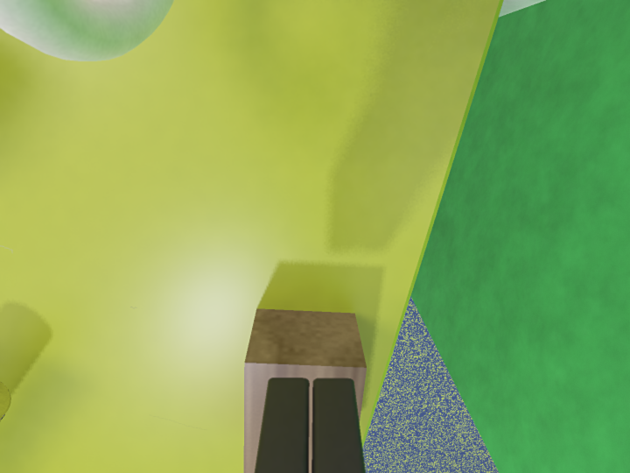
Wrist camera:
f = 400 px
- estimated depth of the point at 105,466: 174 mm.
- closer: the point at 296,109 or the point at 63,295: The point at 296,109.
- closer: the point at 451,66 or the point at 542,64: The point at 451,66.
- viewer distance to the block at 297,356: 124 mm.
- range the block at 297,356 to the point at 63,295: 89 mm.
